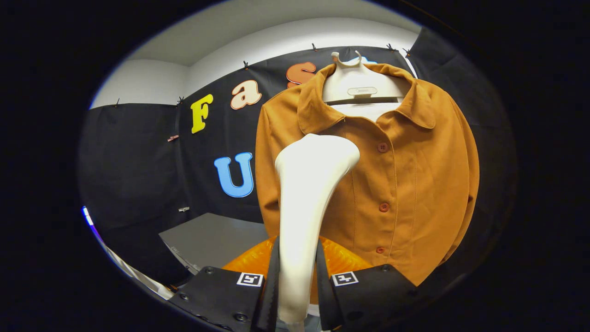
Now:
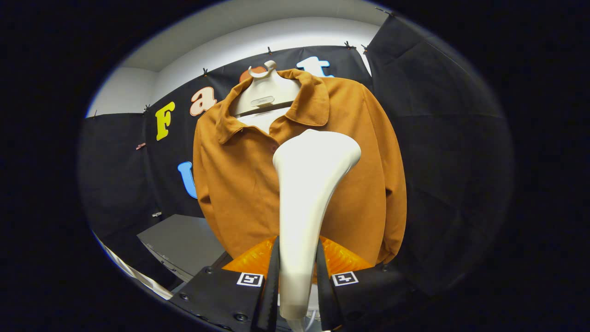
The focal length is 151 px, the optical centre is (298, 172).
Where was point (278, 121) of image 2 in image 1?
[385, 116]
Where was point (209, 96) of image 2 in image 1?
[253, 90]
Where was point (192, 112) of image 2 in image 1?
[234, 106]
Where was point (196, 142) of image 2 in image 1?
[262, 131]
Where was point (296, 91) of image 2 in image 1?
[399, 88]
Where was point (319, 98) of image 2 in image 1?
[423, 99]
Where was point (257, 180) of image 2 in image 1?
[356, 186]
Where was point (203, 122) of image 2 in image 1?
[274, 109]
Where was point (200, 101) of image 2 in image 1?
[243, 94]
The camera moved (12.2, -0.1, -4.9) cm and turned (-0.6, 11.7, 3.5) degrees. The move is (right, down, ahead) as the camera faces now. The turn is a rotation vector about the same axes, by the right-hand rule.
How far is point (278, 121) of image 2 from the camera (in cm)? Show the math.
Match in image 1: (385, 116)
Lens distortion: too large to triangulate
Depth ≈ 25.0 cm
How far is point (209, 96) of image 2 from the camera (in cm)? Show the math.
Match in image 1: (253, 90)
Lens distortion: too large to triangulate
Depth ≈ 75.5 cm
